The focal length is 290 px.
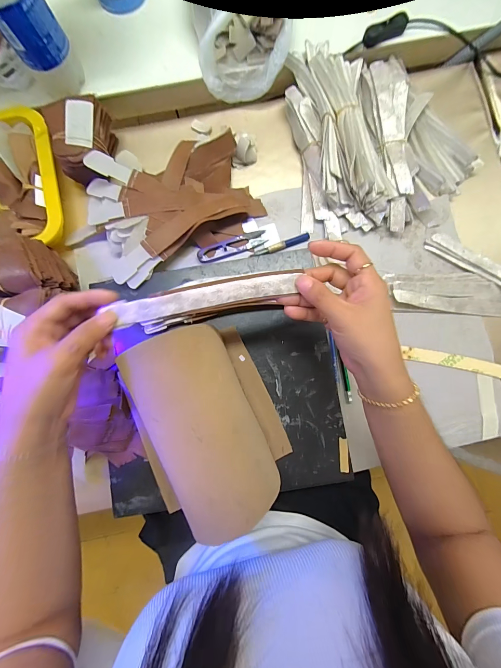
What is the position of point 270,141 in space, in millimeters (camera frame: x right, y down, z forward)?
(30, -287, 433)

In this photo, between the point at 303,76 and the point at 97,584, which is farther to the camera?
the point at 97,584

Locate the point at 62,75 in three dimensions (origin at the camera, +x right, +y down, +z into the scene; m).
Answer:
(-0.252, -0.346, 0.390)

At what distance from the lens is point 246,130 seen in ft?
1.428

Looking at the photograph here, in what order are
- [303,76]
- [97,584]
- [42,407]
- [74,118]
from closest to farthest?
1. [42,407]
2. [74,118]
3. [303,76]
4. [97,584]

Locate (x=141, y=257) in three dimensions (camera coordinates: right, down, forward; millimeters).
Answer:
(-140, -98, 375)

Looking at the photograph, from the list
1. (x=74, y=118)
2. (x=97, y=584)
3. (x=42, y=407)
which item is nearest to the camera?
(x=42, y=407)

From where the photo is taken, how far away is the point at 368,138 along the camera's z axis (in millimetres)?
389

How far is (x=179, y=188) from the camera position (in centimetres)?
38.5

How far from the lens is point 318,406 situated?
0.372 metres

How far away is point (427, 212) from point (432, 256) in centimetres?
6.1

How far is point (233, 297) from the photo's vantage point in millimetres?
277

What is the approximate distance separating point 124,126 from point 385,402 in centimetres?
51.1

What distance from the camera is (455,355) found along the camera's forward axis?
0.395 m

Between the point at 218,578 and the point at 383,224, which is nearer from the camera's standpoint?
the point at 218,578

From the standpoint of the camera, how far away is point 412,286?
1.282 feet

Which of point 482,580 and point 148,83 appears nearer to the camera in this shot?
point 482,580

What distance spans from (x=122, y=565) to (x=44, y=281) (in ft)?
3.911

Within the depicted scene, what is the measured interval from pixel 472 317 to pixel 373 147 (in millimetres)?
268

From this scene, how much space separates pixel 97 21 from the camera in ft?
1.345

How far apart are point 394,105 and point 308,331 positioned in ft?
1.063

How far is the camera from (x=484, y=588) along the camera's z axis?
0.245 m

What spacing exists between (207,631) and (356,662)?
0.096 meters
